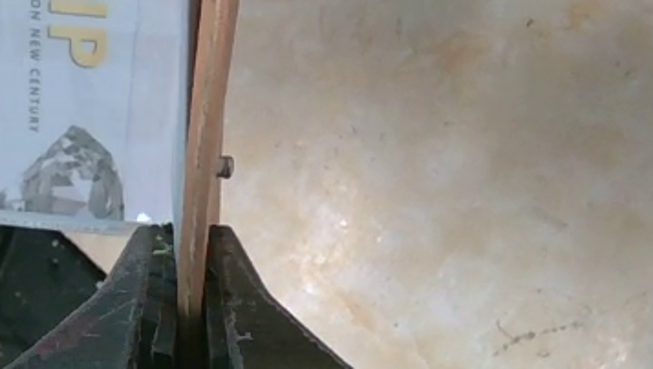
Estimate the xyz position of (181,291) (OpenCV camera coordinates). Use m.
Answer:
(-0.020, 0.015, 0.109)

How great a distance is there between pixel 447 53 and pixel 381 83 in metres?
0.031

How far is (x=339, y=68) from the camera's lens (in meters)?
0.351

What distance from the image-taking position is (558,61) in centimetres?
30.3

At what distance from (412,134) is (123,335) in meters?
0.251

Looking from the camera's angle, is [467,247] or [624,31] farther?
[467,247]

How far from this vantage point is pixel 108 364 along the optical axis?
0.268 feet

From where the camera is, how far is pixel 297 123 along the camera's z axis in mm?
360

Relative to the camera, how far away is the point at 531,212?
304 mm

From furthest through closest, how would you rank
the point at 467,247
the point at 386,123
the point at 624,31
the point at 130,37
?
the point at 386,123 → the point at 467,247 → the point at 624,31 → the point at 130,37

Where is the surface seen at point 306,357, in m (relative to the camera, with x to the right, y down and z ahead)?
(-0.003, 0.019, 0.087)

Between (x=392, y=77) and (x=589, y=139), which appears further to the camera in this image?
(x=392, y=77)

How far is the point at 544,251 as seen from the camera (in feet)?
0.987

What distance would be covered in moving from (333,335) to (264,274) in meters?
0.043

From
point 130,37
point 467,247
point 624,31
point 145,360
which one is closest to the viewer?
point 145,360

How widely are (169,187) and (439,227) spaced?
0.564ft

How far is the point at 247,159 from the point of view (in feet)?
1.221

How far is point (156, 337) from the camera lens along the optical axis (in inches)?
3.75

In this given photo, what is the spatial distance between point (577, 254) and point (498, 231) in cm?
2.9

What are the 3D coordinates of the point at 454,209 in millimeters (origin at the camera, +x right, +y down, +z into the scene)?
(48, 9, 319)

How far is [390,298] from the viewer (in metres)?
0.330

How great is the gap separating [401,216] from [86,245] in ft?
0.612

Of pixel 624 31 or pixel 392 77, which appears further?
pixel 392 77
